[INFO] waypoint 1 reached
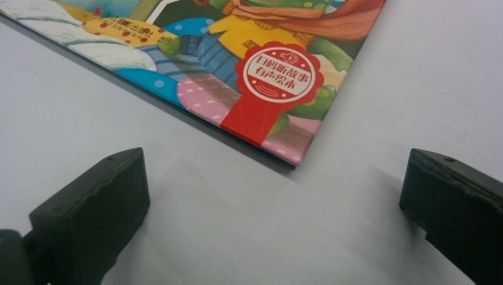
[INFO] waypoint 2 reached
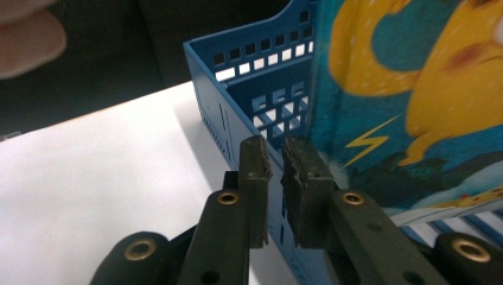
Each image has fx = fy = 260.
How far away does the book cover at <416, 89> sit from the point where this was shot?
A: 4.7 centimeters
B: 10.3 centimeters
B

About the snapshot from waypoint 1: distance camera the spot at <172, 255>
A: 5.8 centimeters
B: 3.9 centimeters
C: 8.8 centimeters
C

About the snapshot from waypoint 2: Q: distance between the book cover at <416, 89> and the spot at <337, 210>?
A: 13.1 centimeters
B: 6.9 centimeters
B

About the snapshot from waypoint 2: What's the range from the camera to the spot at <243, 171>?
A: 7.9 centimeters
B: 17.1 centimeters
A

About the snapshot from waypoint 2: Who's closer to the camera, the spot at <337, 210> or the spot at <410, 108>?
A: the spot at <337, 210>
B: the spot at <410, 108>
A

